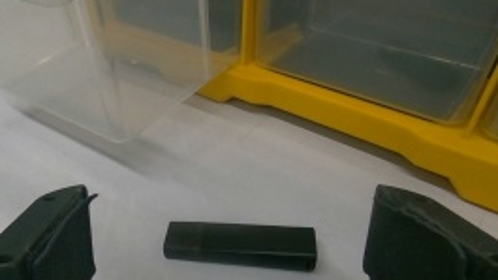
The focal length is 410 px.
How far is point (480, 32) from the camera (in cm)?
16.0
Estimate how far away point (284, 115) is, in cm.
24.5
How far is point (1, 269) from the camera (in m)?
0.066
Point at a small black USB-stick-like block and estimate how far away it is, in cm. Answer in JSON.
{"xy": [241, 247], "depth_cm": 16.2}
